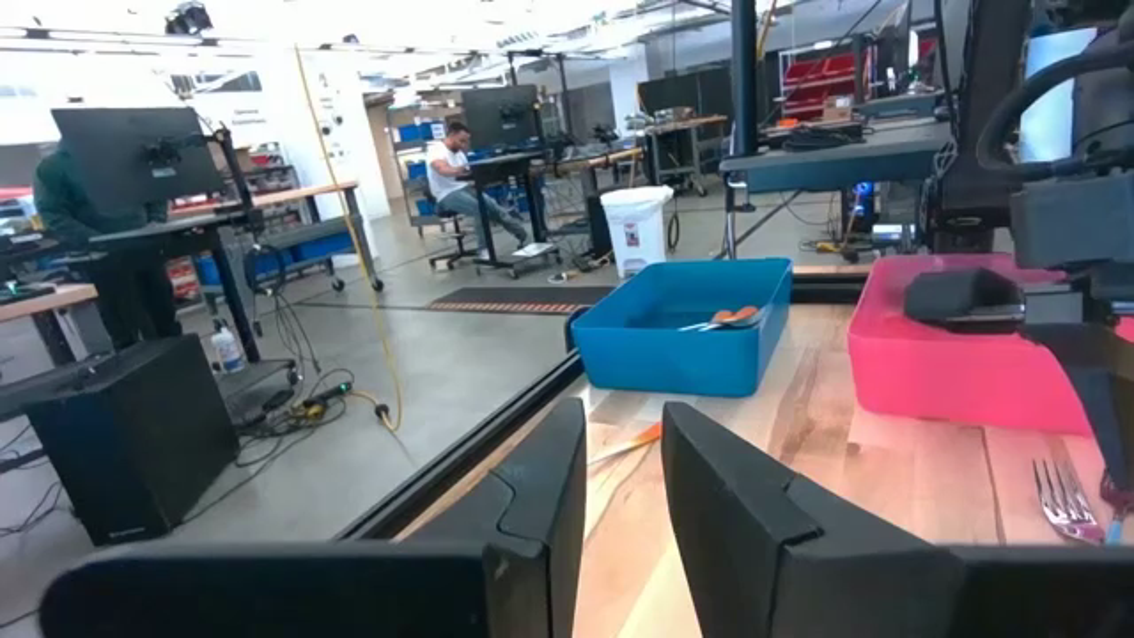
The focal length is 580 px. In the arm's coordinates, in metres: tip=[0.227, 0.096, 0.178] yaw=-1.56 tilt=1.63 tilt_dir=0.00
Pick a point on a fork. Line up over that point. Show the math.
Fork: at (1065, 504)
Spot straight below the gripper: below the picture
Error right in the picture ≈ 0.254 m
Error up in the picture ≈ 0.190 m
Picture right, in the arm's axes = (cos(yaw), sin(yaw)) = (cos(-1.56), sin(-1.56)) = (0.011, -1.000)
Picture up, in the arm's axes = (-sin(yaw), cos(yaw)) = (1.000, 0.011)
Move = error right · picture right + error up · picture up = 0.254 · (0.011, -1.000) + 0.190 · (1.000, 0.011) = (0.193, -0.252) m
Target = tip + move = (0.227, 0.096) + (0.193, -0.252) = (0.420, -0.156) m
Distance to move = √(0.193² + (-0.252)²) = 0.317 m
Lined up to begin with (within 0.02 m)? 0.317 ≥ 0.02, so no
